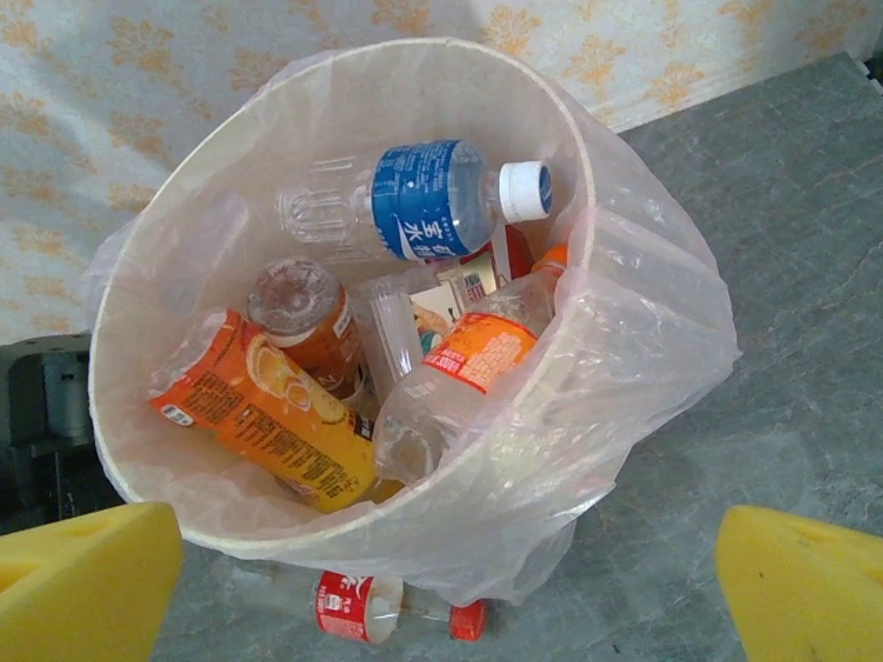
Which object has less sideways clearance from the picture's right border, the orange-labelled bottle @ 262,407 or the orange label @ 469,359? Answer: The orange label.
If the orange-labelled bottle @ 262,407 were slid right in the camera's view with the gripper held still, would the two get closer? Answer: Yes.
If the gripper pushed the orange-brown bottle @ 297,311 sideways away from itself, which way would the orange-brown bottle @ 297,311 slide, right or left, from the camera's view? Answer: Left.
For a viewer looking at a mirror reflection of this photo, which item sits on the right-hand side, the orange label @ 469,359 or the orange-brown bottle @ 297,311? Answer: The orange-brown bottle.
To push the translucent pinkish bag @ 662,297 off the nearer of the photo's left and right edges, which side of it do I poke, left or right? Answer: Left.
